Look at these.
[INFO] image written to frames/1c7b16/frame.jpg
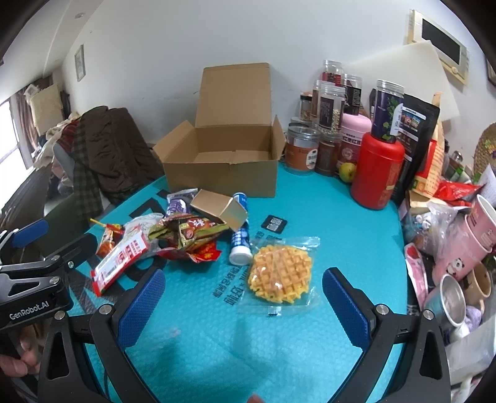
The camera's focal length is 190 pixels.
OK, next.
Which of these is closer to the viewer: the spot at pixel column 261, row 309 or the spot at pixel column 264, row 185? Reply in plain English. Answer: I'd say the spot at pixel column 261, row 309.
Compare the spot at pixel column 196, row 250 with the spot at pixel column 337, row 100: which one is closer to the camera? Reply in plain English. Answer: The spot at pixel column 196, row 250 sits closer.
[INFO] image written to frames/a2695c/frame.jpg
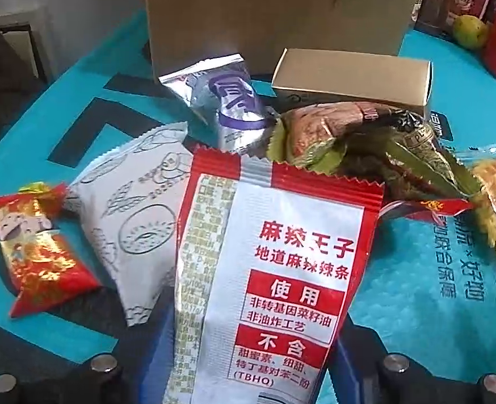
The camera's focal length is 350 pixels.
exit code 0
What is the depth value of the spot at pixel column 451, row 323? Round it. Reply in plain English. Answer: It's 16 cm away.
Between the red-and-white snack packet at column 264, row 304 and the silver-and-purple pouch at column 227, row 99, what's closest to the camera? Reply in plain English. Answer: That would be the red-and-white snack packet.
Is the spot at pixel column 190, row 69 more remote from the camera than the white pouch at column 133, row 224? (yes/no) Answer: Yes.
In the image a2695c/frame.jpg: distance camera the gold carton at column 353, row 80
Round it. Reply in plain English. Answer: Its depth is about 19 cm.
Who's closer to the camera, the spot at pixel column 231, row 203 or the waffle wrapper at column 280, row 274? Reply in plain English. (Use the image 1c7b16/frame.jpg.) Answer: The waffle wrapper at column 280, row 274 is closer to the camera.
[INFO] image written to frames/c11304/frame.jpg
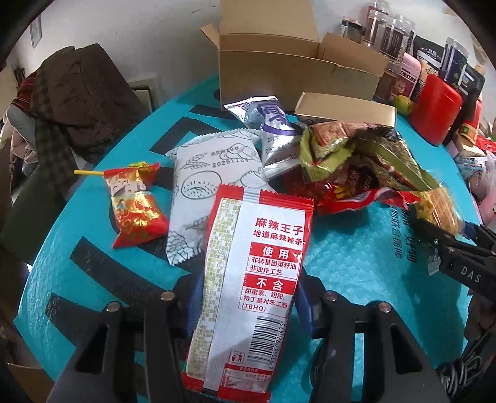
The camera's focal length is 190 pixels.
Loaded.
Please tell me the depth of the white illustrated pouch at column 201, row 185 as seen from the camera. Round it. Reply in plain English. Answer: It's about 12 cm away.
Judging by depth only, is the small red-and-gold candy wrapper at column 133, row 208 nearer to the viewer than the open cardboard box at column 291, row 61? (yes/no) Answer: Yes.
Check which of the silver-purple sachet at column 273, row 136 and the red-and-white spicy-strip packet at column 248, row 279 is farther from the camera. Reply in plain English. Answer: The silver-purple sachet, I'd say.
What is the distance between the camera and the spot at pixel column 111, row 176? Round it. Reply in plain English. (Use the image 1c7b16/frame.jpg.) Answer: About 71 cm.
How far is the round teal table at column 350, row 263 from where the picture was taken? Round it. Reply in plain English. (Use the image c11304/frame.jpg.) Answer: That's 13 cm.
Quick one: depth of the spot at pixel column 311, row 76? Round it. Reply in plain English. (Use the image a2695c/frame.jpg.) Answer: That's 21 cm.
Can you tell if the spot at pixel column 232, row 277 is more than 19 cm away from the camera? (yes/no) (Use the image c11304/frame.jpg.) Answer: No.
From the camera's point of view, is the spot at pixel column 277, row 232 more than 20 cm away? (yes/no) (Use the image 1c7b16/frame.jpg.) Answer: Yes.
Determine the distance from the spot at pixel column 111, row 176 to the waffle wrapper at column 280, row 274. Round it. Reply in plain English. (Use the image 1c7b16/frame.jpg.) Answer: Roughly 85 cm.
